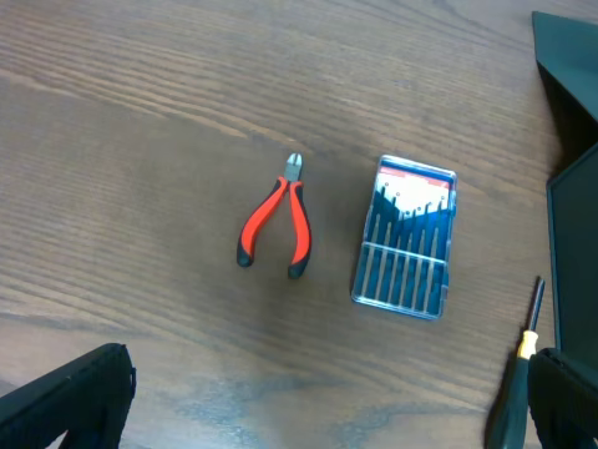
**If the image is covered over from the bottom upward, is the black-handled screwdriver at (516, 394) hidden before the pliers at (288, 182)?**
Yes.

**The arm sets a ruler down so it separates the pliers at (288, 182) from the black-handled screwdriver at (516, 394). Which side of the ruler is the pliers at (288, 182) on in the image, left or right?**
Left.

**Turned a quarter turn counterclockwise, would the pliers at (288, 182) sit above the black-handled screwdriver at (516, 394) in the picture?**
No.

**Which side of the photo, top or bottom, should a crop start from so that the pliers at (288, 182) disappears before the black-handled screwdriver at (516, 394)?**
Top.

